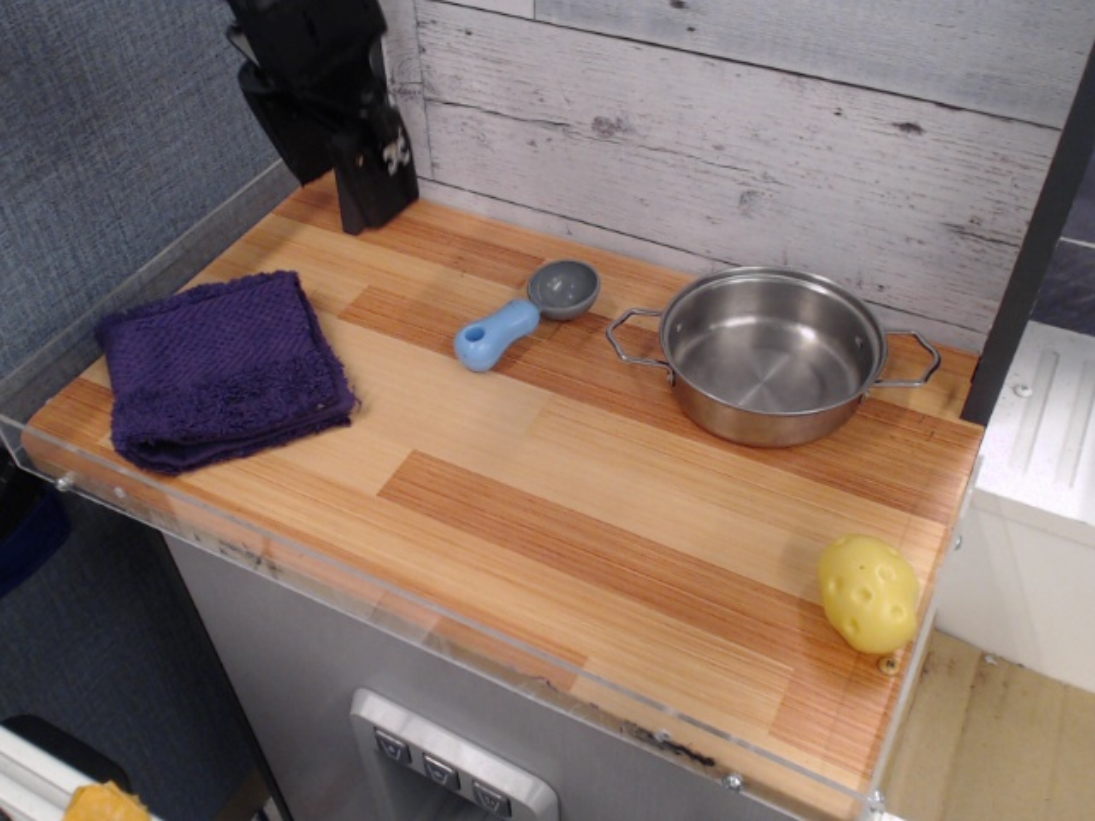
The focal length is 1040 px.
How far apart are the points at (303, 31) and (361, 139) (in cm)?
4.3
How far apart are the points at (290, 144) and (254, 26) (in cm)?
7.7
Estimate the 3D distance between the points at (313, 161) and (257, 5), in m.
0.105
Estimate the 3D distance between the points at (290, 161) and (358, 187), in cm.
6.6
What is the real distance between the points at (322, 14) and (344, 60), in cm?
2.1
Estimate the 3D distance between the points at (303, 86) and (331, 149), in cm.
2.5
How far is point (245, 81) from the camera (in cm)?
43.6
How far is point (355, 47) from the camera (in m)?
0.404
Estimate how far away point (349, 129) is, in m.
0.399
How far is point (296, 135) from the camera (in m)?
0.455
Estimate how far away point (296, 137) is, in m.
0.456
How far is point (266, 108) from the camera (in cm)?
43.7
